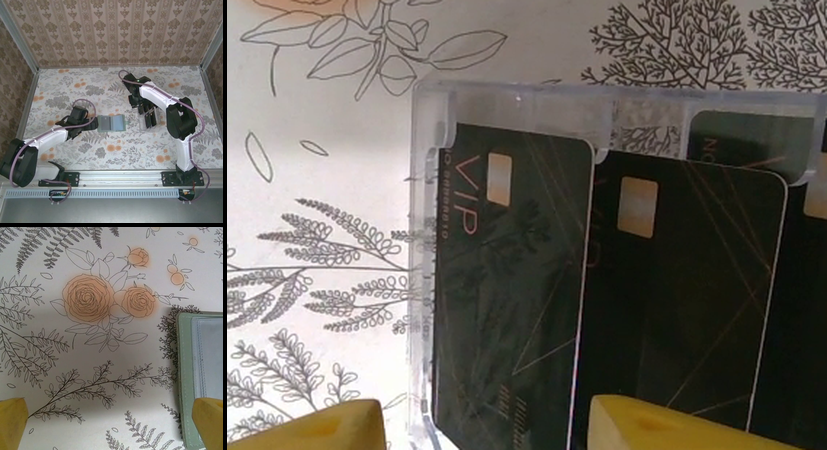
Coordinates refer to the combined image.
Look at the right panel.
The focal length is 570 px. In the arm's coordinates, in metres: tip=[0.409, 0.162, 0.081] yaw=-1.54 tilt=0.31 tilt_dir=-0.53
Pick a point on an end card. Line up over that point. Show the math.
End card: pixel (506, 324)
Going straight down, the gripper lands at: (451, 316)
Error right in the picture ~ 0.010 m
Error up in the picture ~ 0.004 m
Picture right, in the arm's axes = (cos(yaw), sin(yaw)) = (cos(-1.54), sin(-1.54)) = (0.031, -1.000)
Picture up, in the arm's axes = (-sin(yaw), cos(yaw)) = (1.000, 0.031)
Move = error right * picture right + error up * picture up = 0.010 * (0.031, -1.000) + 0.004 * (1.000, 0.031) = (0.004, -0.010) m
New position = tip + move = (0.409, 0.162) + (0.004, -0.010) = (0.413, 0.152) m
Length of the move = sqrt(0.004**2 + (-0.010)**2) = 0.011 m
Lined up before the move (within 0.02 m)? 0.011 < 0.02, so yes
